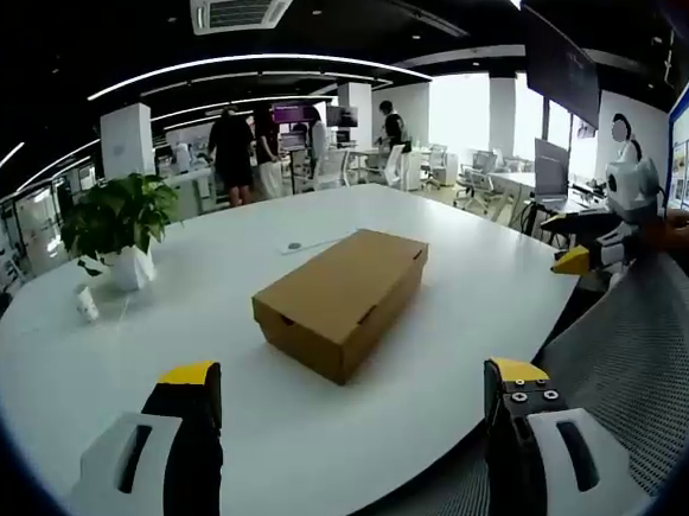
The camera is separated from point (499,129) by 156 inches.
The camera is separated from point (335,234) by 30 inches.
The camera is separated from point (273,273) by 23 inches.
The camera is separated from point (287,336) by 13 inches.
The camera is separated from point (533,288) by 18 inches.
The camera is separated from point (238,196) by 110 inches.
